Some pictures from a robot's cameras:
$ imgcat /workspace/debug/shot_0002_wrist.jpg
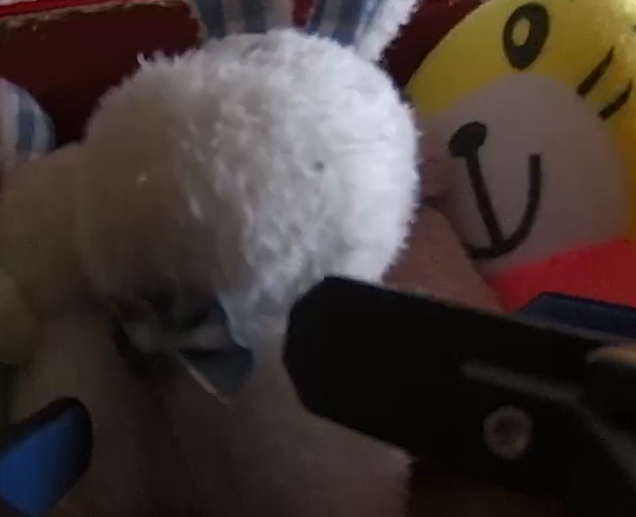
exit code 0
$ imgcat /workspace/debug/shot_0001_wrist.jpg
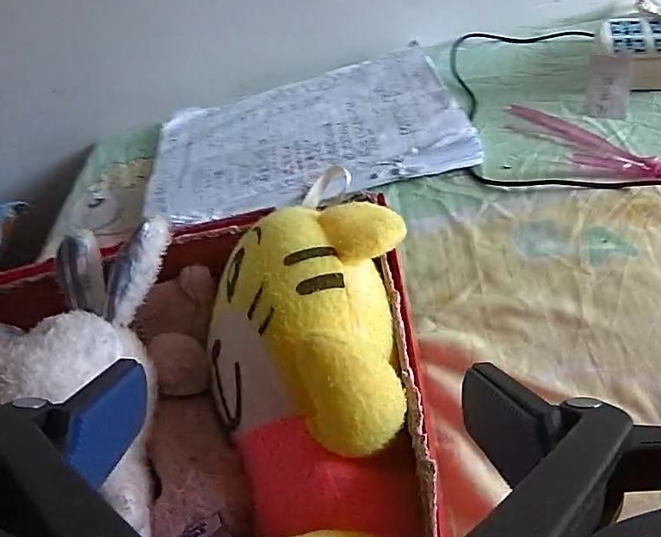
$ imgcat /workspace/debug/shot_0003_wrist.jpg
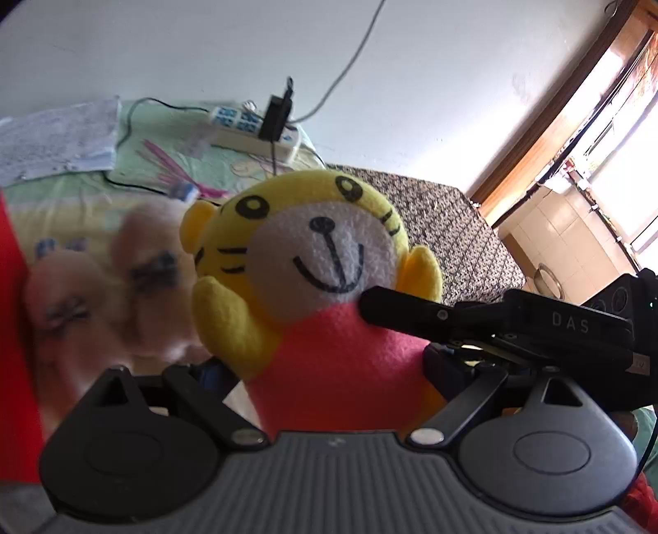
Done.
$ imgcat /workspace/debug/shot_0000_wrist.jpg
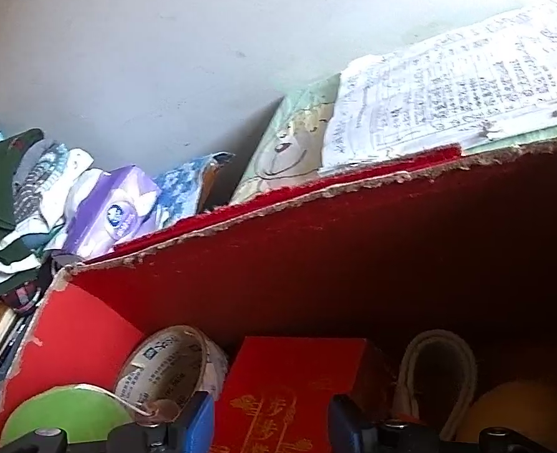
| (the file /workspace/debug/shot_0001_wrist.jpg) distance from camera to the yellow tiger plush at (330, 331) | 8.4 inches |
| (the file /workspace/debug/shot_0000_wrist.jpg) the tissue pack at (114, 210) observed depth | 23.3 inches |
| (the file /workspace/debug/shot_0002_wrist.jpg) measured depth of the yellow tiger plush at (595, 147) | 6.4 inches |
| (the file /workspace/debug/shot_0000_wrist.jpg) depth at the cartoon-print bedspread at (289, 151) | 19.8 inches |
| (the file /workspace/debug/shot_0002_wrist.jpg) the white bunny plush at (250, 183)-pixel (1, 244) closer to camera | the white bunny plush at (250, 183) |
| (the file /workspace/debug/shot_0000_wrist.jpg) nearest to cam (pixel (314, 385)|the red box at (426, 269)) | the red box at (426, 269) |
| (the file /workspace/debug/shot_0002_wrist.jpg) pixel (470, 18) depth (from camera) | 7.9 inches |
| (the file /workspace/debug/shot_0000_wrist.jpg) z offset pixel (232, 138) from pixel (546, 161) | 23.5 inches |
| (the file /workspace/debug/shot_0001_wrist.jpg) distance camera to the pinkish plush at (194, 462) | 9.5 inches |
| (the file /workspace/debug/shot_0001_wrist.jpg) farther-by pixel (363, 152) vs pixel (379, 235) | 12.1 inches |
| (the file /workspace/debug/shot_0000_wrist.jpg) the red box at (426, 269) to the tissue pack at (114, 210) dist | 19.5 inches |
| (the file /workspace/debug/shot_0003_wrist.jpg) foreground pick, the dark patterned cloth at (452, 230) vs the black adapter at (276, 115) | the black adapter |
